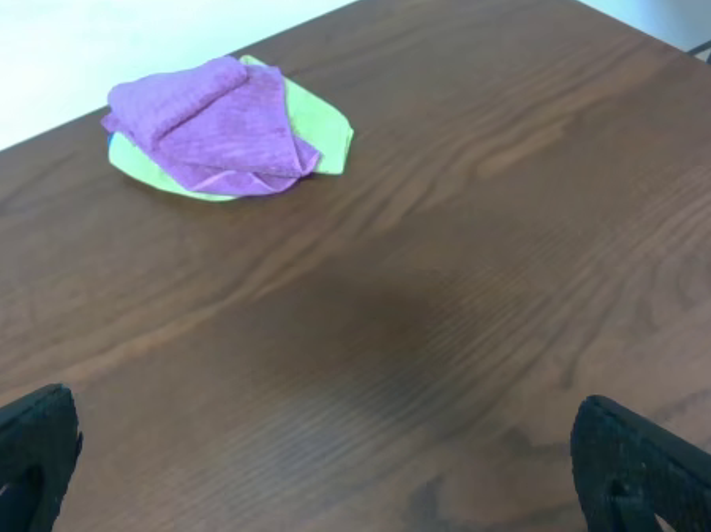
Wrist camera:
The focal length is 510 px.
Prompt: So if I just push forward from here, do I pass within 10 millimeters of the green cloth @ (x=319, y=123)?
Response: Nope.

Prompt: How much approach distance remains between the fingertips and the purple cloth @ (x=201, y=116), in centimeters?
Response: Around 39 centimeters.

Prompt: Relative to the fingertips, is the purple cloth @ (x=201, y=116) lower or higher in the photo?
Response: Higher.

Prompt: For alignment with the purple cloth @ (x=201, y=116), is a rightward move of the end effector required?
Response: Nope.

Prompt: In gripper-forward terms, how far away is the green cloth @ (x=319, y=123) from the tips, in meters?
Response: Around 0.42 meters.

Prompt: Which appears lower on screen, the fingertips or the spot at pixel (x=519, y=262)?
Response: The fingertips.

